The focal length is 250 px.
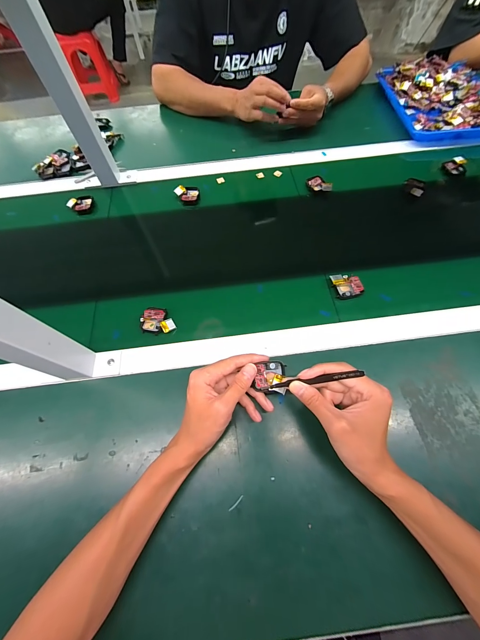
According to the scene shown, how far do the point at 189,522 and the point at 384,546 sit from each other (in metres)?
0.224

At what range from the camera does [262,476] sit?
1.074 ft

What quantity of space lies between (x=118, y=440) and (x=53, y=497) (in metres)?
0.095

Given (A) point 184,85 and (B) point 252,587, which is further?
(A) point 184,85

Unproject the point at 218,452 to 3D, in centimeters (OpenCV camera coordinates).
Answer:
(-2.8, 17.4, 33.7)

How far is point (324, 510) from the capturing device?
1.026 feet

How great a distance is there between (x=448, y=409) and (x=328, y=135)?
0.664 metres

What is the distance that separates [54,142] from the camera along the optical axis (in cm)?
65.9

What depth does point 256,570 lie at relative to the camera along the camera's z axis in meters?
0.288

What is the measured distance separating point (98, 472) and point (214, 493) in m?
0.154

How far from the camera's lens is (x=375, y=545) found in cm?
29.5

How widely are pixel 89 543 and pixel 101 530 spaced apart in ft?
0.050

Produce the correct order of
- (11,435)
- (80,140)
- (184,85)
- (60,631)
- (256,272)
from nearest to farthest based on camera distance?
(60,631)
(11,435)
(80,140)
(184,85)
(256,272)

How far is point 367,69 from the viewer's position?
0.690 m

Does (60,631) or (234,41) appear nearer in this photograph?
(60,631)

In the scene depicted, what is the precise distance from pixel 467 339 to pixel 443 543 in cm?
26.9

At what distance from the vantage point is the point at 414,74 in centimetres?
66.1

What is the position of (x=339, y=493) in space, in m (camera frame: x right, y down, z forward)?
(0.124, 0.216, 0.322)

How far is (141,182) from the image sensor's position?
0.575 m

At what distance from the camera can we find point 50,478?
1.079 feet

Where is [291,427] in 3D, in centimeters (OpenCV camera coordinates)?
(7.1, 14.7, 35.3)

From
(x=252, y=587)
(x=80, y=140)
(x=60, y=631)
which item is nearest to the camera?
(x=60, y=631)

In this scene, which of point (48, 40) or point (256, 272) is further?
point (256, 272)
